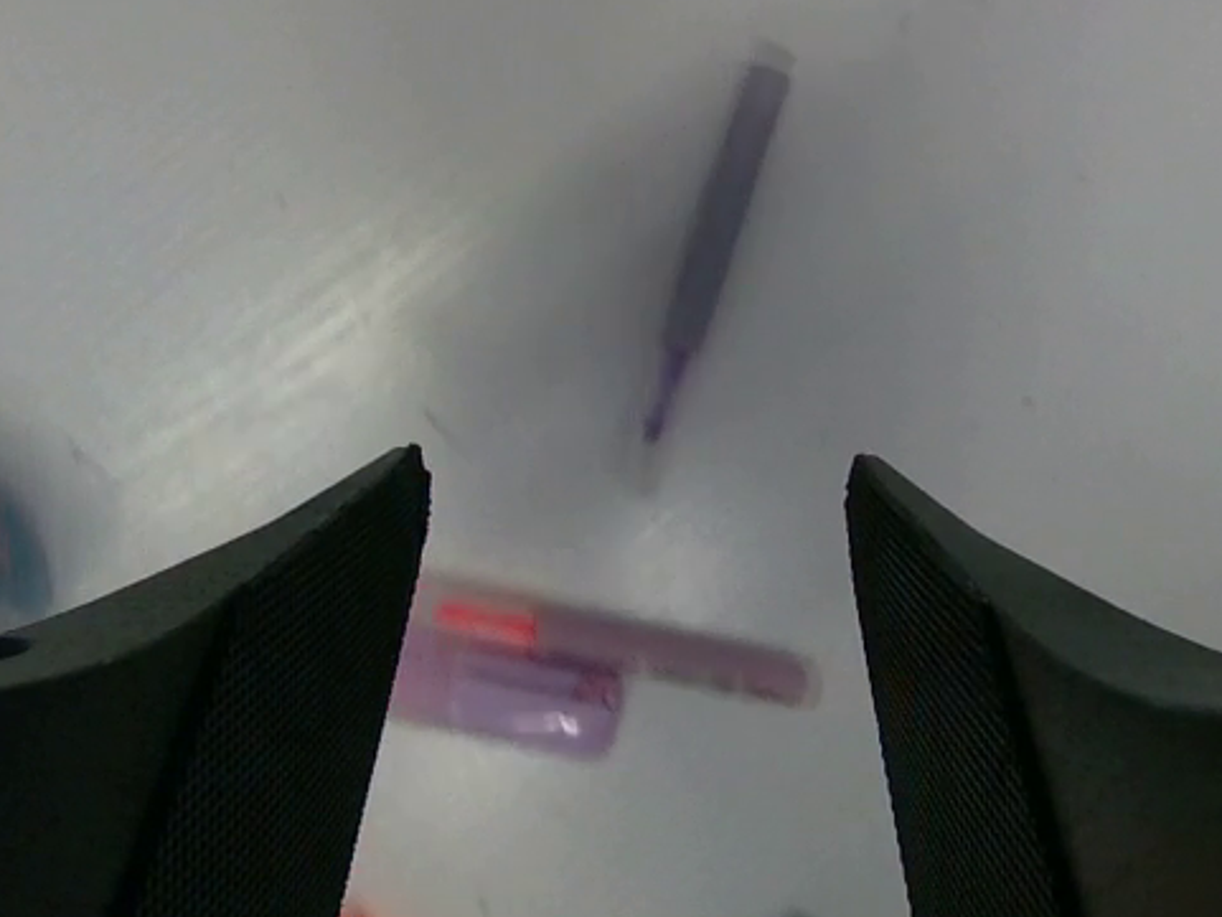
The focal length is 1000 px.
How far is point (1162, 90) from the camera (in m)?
0.272
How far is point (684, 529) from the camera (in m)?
0.266
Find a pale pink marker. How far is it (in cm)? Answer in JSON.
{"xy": [588, 671], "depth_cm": 25.8}
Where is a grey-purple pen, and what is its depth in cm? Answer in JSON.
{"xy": [715, 232], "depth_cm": 25.8}
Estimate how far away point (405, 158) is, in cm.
24.5
